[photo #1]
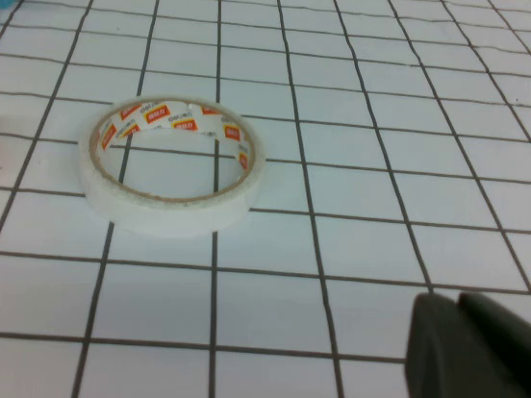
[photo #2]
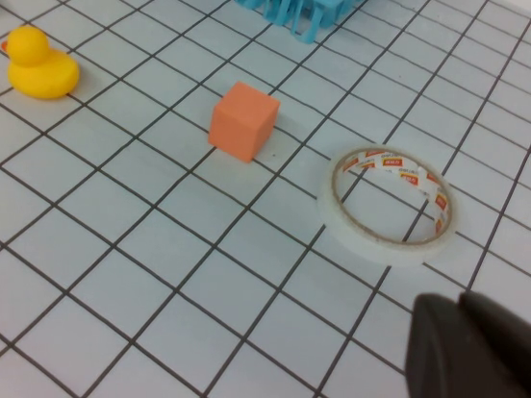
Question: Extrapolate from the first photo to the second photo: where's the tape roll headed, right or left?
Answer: Right.

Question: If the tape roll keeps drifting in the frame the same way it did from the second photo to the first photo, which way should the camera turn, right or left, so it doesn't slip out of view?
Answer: Left.

